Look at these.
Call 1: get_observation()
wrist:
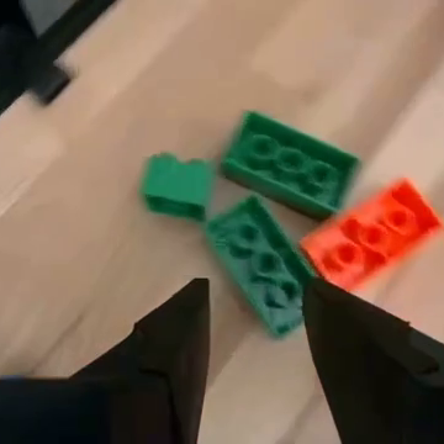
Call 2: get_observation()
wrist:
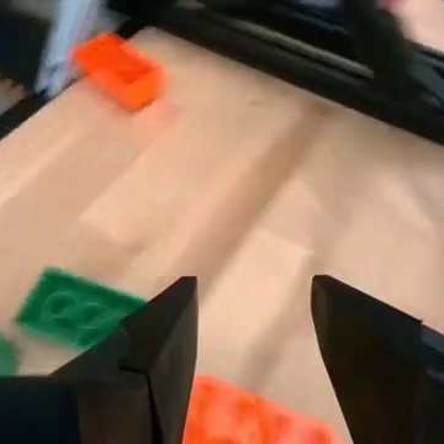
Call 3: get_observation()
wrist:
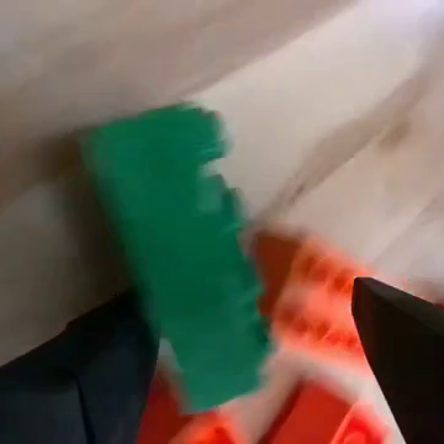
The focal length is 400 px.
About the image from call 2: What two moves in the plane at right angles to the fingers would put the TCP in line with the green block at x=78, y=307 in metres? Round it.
left: 0.08 meters, down: 0.05 meters
